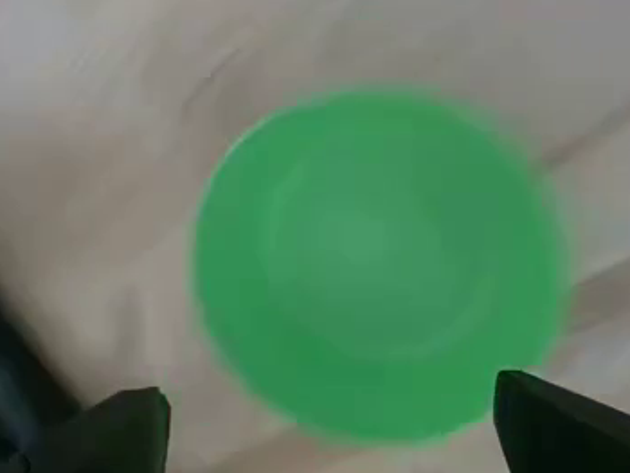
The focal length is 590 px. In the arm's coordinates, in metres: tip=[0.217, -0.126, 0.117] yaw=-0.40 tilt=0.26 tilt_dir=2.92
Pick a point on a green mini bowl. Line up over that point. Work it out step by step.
Green mini bowl: pixel (377, 258)
Spot straight below the gripper: (385, 212)
Error right in the image ≈ -0.003 m
Error up in the image ≈ -0.019 m
Image right, in the arm's axes = (cos(yaw), sin(yaw)) = (cos(-0.40), sin(-0.40)) = (0.921, -0.389)
Image up, in the arm's axes = (-sin(yaw), cos(yaw)) = (0.389, 0.921)
Move = error right * image right + error up * image up = -0.003 * (0.921, -0.389) + (-0.019) * (0.389, 0.921) = (-0.010, -0.016) m
Target = tip + move = (0.217, -0.126) + (-0.010, -0.016) = (0.207, -0.142) m
Distance to move = sqrt((-0.010)^2 + (-0.016)^2) = 0.019 m
Lined up before moving (within 0.02 m)? 0.019 < 0.02, so yes
